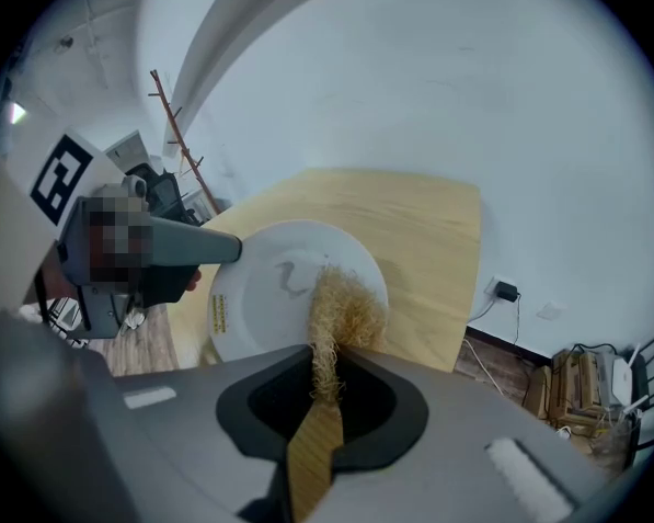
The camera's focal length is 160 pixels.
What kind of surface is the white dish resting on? It is resting on a light wooden tabletop.
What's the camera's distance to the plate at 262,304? 14 centimeters
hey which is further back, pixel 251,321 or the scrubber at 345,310 Pixel 251,321
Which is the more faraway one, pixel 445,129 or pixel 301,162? Pixel 301,162
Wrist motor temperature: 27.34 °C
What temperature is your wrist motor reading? My wrist motor is reading 27.34 °C.
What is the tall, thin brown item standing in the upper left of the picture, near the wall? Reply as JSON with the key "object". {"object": "coat rack"}
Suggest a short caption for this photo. Gripper holding a bristled brush over a plate
